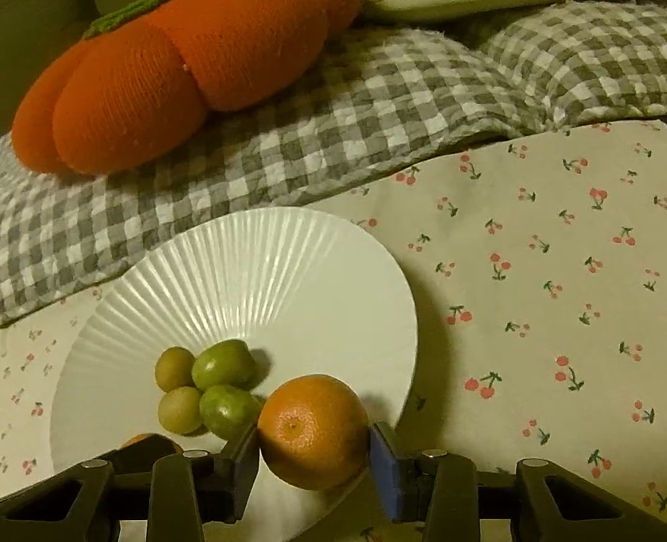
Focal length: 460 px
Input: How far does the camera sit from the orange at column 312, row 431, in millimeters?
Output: The depth is 130 millimeters.
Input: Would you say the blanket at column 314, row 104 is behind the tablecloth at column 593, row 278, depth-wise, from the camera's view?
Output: Yes
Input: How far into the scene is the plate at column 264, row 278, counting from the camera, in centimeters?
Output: Roughly 28.2 centimeters.
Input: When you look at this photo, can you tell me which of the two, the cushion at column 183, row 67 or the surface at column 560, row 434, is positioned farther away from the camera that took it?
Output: The farther one is the cushion at column 183, row 67.
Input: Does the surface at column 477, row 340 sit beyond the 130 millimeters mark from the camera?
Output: Yes
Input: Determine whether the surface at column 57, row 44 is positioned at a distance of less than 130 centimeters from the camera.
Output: Yes
